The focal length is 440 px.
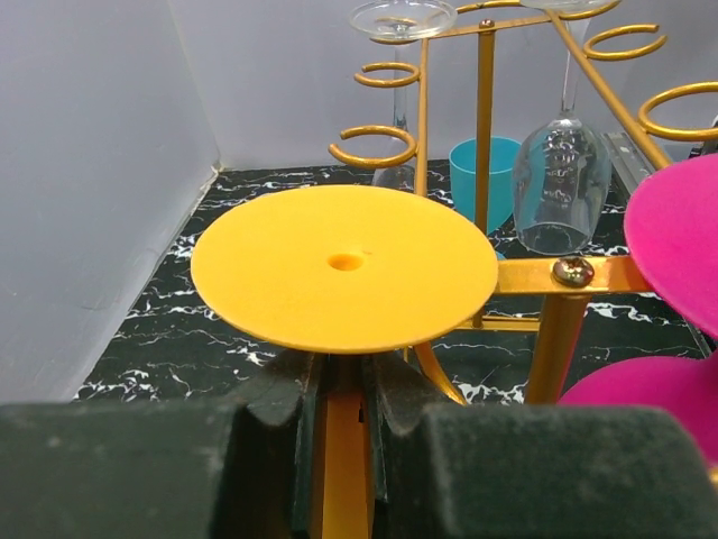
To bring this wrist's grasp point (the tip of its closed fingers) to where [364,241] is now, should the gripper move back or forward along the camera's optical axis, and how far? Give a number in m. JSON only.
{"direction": "back", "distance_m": 0.032}

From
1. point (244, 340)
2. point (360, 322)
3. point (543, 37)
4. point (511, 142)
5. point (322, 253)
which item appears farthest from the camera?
point (543, 37)

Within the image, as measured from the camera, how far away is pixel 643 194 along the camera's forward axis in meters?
0.11

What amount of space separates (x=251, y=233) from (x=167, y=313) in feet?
1.77

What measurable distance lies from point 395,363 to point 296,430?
0.136 ft

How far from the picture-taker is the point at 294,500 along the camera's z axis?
6.5 centimetres

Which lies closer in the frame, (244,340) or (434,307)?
(434,307)

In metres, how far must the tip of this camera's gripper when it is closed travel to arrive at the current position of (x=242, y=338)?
0.43

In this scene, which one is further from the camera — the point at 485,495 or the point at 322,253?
the point at 322,253

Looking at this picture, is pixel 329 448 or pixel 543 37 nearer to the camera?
pixel 329 448

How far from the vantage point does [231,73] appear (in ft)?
2.66

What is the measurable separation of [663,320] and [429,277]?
0.51 metres

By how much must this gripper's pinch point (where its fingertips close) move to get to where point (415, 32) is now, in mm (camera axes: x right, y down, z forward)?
(42, -169, 124)

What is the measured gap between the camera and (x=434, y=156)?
85.2 centimetres

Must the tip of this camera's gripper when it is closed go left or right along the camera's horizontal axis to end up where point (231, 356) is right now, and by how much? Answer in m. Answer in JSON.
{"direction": "left", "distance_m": 0.142}

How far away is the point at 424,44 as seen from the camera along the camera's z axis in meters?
0.27

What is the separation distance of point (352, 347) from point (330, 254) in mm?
34

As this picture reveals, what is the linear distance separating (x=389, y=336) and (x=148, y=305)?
609 millimetres

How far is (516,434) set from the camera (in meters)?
0.03

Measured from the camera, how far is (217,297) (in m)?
0.10

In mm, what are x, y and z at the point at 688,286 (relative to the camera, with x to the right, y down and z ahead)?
(70, 3, 90)

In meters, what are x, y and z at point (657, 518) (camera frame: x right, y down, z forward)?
(0.021, 0.016, 0.029)

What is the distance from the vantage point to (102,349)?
1.868 feet

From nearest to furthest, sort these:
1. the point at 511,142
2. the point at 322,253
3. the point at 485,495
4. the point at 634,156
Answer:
1. the point at 485,495
2. the point at 322,253
3. the point at 511,142
4. the point at 634,156

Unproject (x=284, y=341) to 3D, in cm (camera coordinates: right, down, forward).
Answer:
(-1.3, 1.4, 8.6)

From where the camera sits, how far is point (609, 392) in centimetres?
16.1

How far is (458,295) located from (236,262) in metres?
0.05
